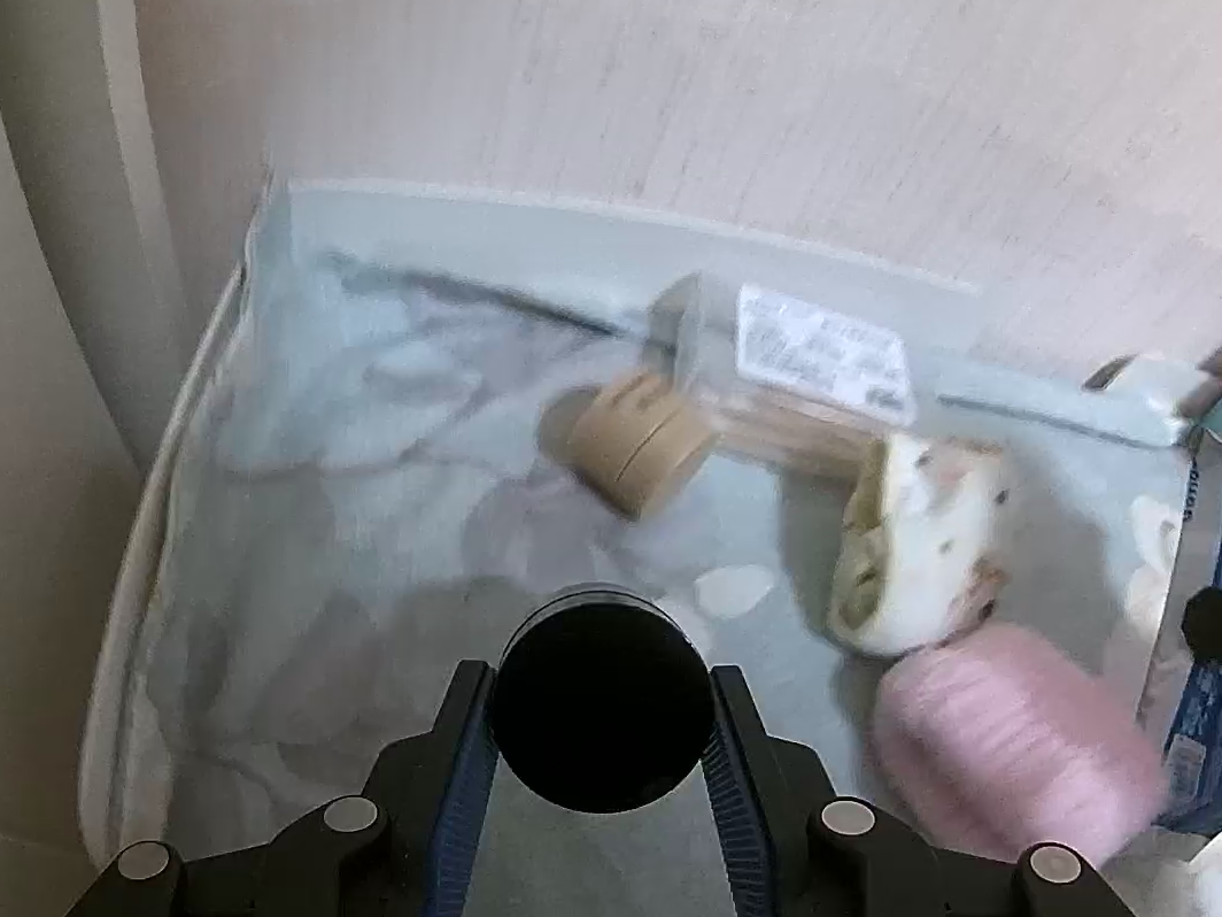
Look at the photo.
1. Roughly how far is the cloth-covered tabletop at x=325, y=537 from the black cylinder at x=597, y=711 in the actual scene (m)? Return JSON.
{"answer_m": 0.123}
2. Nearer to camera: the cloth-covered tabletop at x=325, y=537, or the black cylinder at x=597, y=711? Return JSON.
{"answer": "black cylinder"}
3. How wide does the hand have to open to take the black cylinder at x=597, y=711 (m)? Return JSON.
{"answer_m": 0.037}
